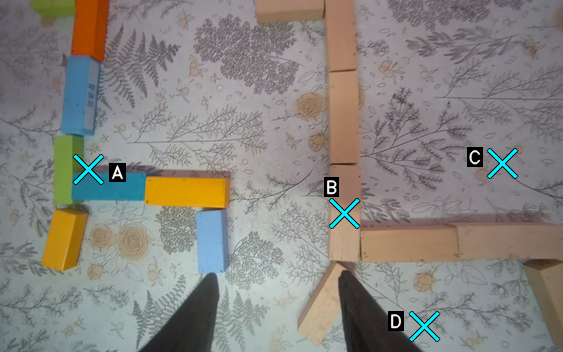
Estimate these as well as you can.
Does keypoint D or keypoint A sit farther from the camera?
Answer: Comparing how far keypoint D and keypoint A are from the camera, the farther is keypoint A.
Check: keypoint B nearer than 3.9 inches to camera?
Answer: nope
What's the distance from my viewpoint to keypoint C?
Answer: Looking through the camera, keypoint C is about 8.0 inches away.
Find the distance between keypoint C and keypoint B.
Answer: Measured point to point, keypoint C and keypoint B are 6.7 inches apart.
